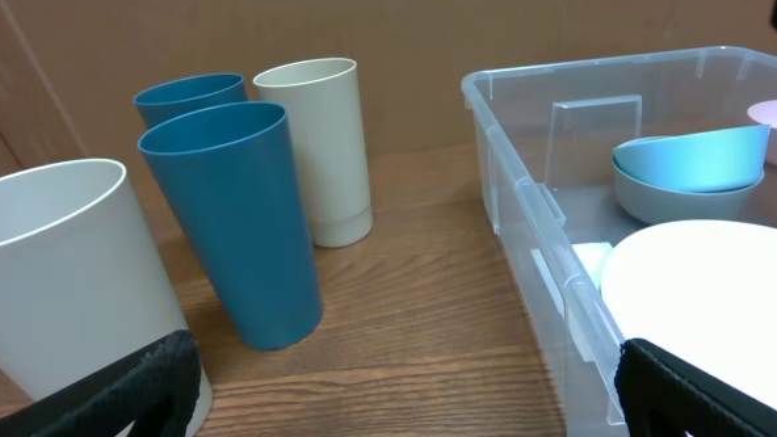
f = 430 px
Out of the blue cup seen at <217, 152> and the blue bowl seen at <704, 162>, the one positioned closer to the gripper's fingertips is the blue cup.
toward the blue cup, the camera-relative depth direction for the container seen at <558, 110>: closer
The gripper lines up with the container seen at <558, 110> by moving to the right.
